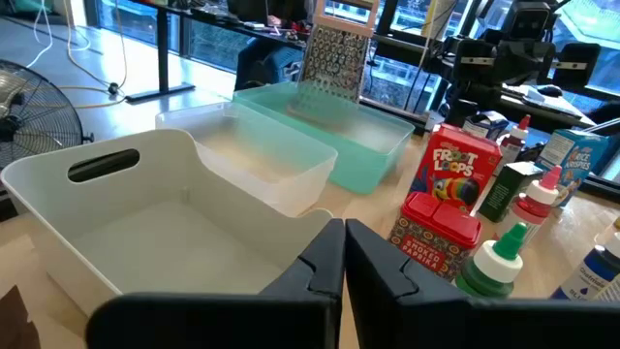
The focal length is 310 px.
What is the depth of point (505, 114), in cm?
102.4
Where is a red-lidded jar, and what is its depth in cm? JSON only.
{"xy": [436, 232], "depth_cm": 25.7}
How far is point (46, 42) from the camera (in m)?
3.397
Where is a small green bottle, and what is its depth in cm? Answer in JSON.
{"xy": [489, 271], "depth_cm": 21.1}
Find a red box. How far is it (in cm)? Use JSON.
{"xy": [461, 158], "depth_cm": 33.7}
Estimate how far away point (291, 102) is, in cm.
61.2
